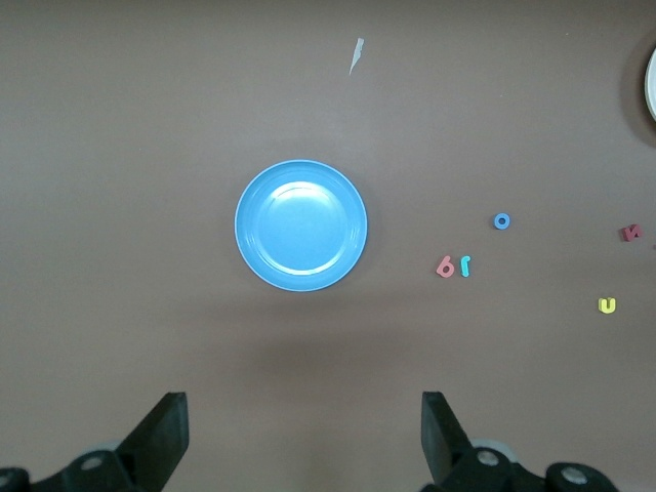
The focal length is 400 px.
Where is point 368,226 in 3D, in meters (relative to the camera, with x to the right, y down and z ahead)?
(0.058, -0.038, 0.620)

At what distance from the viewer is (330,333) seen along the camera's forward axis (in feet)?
2.094

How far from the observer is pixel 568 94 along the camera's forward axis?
0.605 m

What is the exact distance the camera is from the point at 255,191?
0.594 m

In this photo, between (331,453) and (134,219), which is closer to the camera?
(134,219)

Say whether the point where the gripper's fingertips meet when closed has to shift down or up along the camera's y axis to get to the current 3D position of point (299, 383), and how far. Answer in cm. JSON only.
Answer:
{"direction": "down", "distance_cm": 15.5}

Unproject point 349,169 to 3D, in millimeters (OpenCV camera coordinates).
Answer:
(27, -124, 610)

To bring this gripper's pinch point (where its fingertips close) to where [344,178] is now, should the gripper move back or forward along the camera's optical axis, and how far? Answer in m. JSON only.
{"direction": "forward", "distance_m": 0.422}

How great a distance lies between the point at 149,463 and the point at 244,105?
0.560 m

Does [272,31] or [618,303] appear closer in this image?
[272,31]

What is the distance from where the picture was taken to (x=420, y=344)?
0.644 metres

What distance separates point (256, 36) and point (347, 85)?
0.501 feet

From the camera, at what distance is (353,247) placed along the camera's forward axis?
60.7 cm

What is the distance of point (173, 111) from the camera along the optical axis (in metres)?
0.594

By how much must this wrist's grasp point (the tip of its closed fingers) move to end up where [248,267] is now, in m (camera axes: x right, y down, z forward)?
(-0.119, -0.036, 0.459)

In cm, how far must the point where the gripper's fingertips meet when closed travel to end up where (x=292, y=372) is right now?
50.1

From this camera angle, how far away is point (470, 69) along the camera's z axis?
1.961 feet

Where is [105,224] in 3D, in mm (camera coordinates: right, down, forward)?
(-350, -39, 611)

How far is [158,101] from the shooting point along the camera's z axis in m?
0.592

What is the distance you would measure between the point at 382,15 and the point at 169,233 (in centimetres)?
46.0

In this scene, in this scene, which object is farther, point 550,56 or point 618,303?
point 618,303

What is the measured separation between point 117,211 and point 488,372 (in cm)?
64.6

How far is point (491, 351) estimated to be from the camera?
64.8cm

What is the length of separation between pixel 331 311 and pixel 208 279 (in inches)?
7.88

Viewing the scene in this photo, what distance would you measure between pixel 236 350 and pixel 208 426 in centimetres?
14.1
